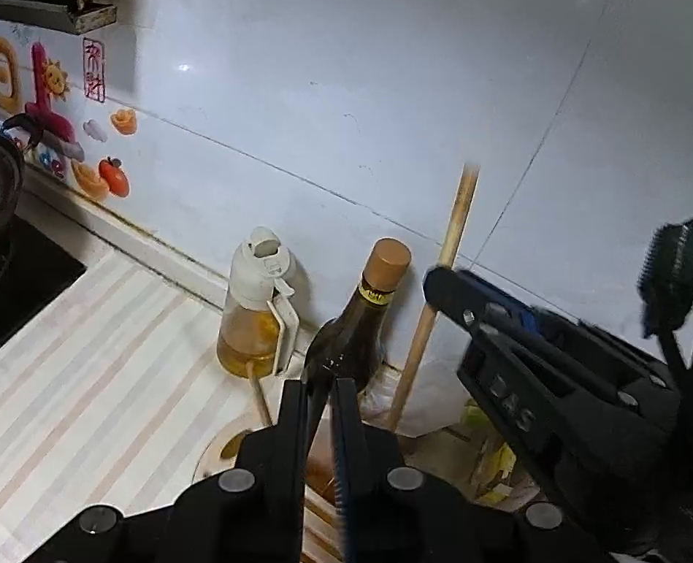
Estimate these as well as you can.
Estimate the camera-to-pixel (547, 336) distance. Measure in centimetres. 17.2 centimeters
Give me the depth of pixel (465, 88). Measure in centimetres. 30.0 centimeters
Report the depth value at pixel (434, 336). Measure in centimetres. 46.4 centimeters
